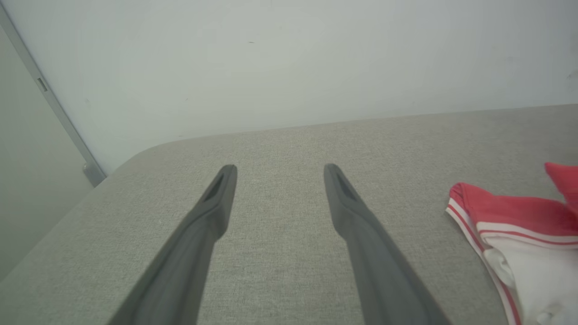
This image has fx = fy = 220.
Q1. Could you check which is nearer to the camera, the spot at pixel column 364, row 230 or the spot at pixel column 266, row 43?
[A] the spot at pixel column 364, row 230
[B] the spot at pixel column 266, row 43
A1. A

Q2. What's the camera's distance to the spot at pixel column 367, row 44?
[A] 124.0cm
[B] 52.6cm
[C] 80.7cm
A2. B

Q3. what is distance between the spot at pixel column 112, row 288 and the spot at pixel column 373, row 173
[A] 18.6cm
[B] 51.2cm
[C] 30.9cm
[D] 11.2cm
A3. C

Q4. how far away is the spot at pixel column 266, row 43 from the spot at pixel column 285, row 86
[A] 23.2cm
[B] 11.5cm
A4. B

Q5. Estimate the distance between the camera and the spot at pixel column 390, row 31.
[A] 23.5cm
[B] 51.0cm
[C] 34.6cm
[D] 75.2cm
A5. B

Q6. camera to the spot at pixel column 112, row 288 distance pls
[A] 32.9cm
[B] 20.0cm
[C] 53.9cm
A6. B

Q7. The spot at pixel column 373, row 173 or the spot at pixel column 285, row 86, which one's closer?
[A] the spot at pixel column 285, row 86
[B] the spot at pixel column 373, row 173
A7. B

